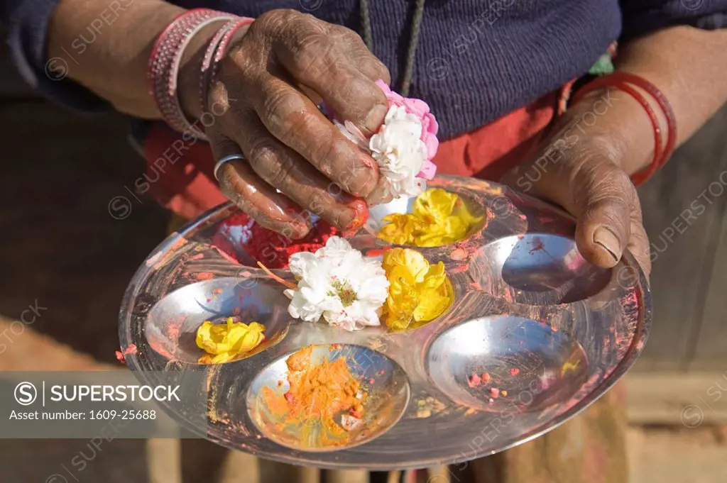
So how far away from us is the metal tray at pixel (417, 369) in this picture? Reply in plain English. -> 18.1 inches.
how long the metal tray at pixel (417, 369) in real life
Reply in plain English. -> It measures roughly 9.6 inches.
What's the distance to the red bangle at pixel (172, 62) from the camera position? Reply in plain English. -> Maybe 20.3 inches.
